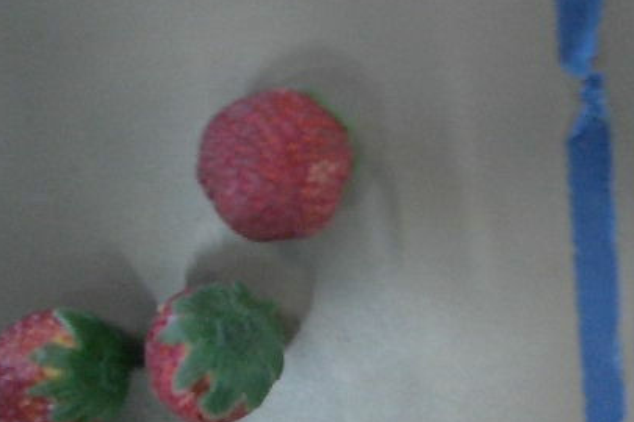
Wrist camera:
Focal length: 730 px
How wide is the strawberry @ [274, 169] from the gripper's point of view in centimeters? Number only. 3.1
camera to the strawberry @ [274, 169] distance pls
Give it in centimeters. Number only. 13.6
